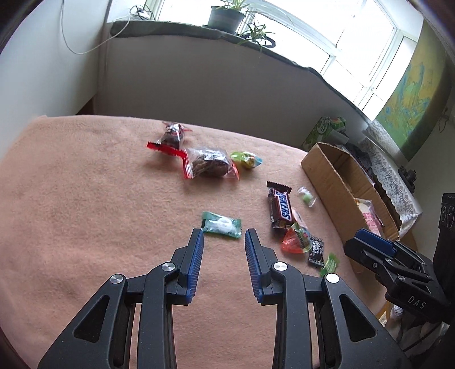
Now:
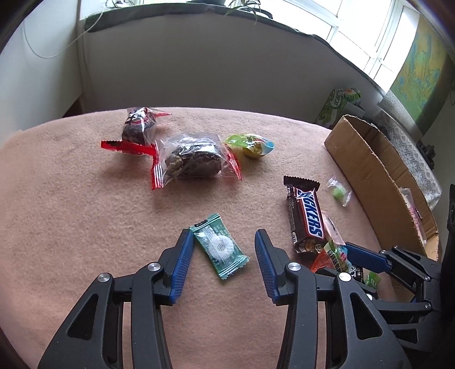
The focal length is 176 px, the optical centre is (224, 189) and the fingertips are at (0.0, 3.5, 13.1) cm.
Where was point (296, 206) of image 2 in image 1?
[274, 200]
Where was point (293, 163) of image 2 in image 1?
[274, 175]
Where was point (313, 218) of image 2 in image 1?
[284, 207]
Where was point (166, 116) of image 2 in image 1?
[189, 131]
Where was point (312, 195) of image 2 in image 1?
[285, 195]
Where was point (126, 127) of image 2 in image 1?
[167, 136]
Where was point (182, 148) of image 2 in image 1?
[206, 156]
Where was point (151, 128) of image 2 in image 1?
[182, 139]
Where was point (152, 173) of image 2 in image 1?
[184, 169]
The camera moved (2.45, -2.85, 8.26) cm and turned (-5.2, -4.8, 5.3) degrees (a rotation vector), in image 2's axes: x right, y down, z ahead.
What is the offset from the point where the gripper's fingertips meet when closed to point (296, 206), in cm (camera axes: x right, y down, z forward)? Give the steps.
Match in image 1: (274, 200)
Lens distortion: small
Without the rotation = (274, 200) rotated by (5.2, 4.8, -5.3) degrees = (290, 179)
Shift in y = 179 − 206 = -27 px
Pixels from centre = 179 − 189 = -10 px
Depth = (focal length × move down − pixels from centre × move ahead) / shift = (176 × (-2.85) − (-10) × 8.26) / (-27) = (-501.6 − (-82.6)) / (-27) = -419 / (-27) = 15.5 cm
Right of the camera ≈ 6.9 cm
Down from the camera ≈ 1.7 cm
Offset = (right, down, depth) − fingertips = (6.9, 1.7, 15.5) − (0.0, 3.5, 13.1) = (6.9, -1.8, 2.4) cm
Between the fingers? no
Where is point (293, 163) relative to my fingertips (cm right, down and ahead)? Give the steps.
Match in image 1: (274, 175)
Lens distortion: small
Without the rotation = (274, 175) rotated by (5.2, 4.8, -5.3) degrees = (289, 153)
Shift in y = 153 − 163 = -10 px
Pixels from centre = 153 − 189 = -36 px
Depth = (focal length × move down − pixels from centre × move ahead) / shift = (176 × (-2.85) − (-36) × 8.26) / (-10) = (-501.6 − (-297.36)) / (-10) = -204.24 / (-10) = 20.4 cm
Right of the camera ≈ 8.6 cm
Down from the camera ≈ -3.2 cm
Offset = (right, down, depth) − fingertips = (8.6, -3.2, 20.4) − (0.0, 3.5, 13.1) = (8.6, -6.7, 7.3) cm
Between the fingers? no
